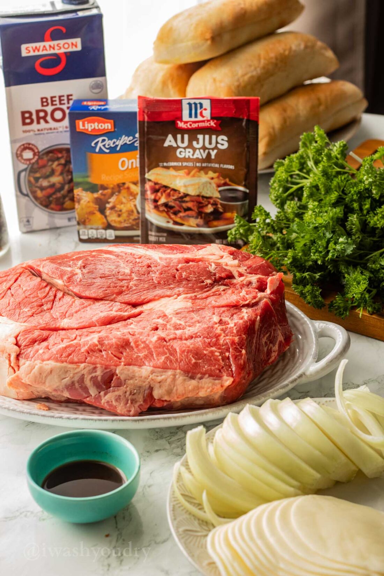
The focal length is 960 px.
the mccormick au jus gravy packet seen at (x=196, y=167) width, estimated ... 11 cm
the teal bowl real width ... 7 cm
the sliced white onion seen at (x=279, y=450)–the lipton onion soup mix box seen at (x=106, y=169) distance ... 44 cm
